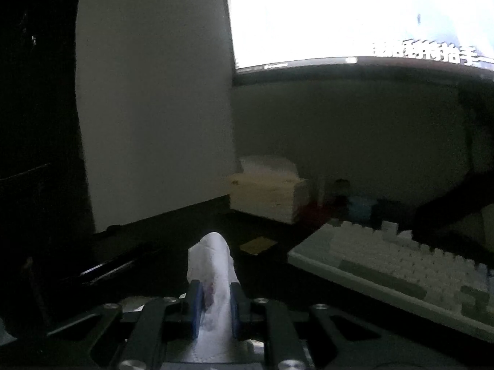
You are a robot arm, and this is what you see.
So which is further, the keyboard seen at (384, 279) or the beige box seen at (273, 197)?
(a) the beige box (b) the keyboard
a

